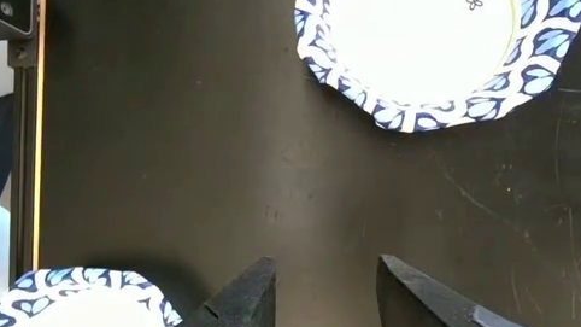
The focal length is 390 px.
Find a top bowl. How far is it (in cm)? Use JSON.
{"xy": [438, 60], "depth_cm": 28.1}
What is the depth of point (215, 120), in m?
0.302
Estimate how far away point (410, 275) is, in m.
0.093
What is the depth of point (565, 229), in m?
0.277
